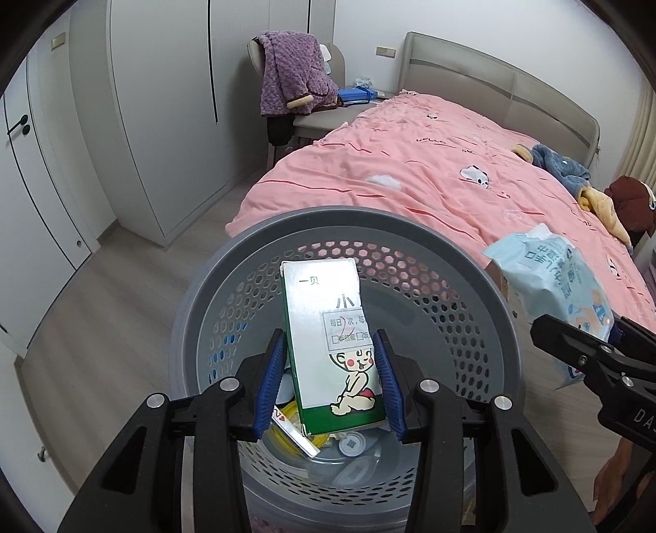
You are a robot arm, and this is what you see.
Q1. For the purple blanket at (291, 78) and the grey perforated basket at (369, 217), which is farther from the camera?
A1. the purple blanket

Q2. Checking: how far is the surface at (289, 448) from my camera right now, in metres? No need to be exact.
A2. 0.28 m

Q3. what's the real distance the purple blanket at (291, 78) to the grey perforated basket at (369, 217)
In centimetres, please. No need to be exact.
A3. 103 cm

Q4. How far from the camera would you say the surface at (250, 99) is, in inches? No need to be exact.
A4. 44 in

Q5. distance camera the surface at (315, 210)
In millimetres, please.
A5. 225 mm

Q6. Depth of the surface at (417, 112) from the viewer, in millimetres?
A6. 1037 mm

